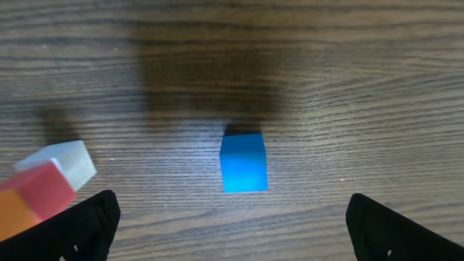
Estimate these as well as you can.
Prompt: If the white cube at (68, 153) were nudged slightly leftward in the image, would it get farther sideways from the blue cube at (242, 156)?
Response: yes

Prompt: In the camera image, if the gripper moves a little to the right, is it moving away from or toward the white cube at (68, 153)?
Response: away from

